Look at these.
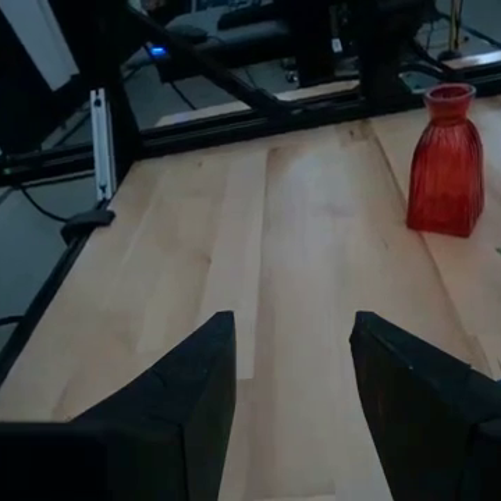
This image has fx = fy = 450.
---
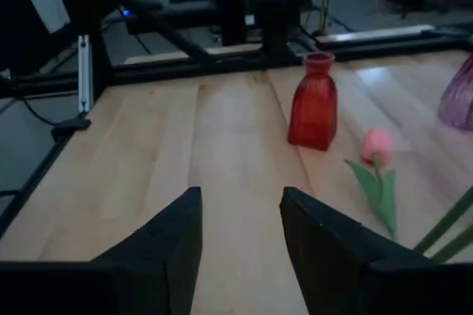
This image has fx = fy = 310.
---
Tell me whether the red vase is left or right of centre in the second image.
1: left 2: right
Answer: 2
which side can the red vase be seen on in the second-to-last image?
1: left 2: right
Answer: 2
